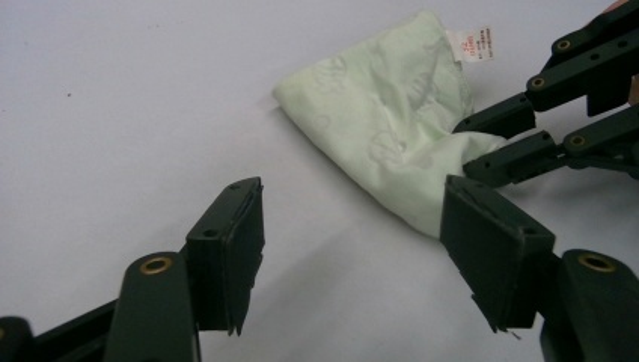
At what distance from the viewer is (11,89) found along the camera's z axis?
0.614 ft

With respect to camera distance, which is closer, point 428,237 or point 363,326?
point 363,326

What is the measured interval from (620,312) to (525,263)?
1.6cm

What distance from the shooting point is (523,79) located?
0.243m

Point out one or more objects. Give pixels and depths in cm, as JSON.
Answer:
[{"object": "cloth", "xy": [377, 119], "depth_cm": 17.0}]

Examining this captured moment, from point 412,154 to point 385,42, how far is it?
0.230 ft

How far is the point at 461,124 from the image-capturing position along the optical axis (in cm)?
18.0

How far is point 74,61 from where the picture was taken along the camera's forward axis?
8.16 inches

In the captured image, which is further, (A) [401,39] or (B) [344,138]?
(A) [401,39]

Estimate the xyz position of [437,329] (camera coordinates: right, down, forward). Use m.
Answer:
(0.047, 0.059, 0.130)

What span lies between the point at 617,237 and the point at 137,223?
23.3 centimetres

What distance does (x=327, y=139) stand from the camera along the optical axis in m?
0.167

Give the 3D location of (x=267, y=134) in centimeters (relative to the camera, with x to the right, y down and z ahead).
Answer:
(-3.0, -2.6, 18.5)

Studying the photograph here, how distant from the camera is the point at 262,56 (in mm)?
228

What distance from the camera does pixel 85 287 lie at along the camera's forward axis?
127 mm

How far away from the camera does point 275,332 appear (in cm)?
12.4

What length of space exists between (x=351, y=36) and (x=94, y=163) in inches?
7.71
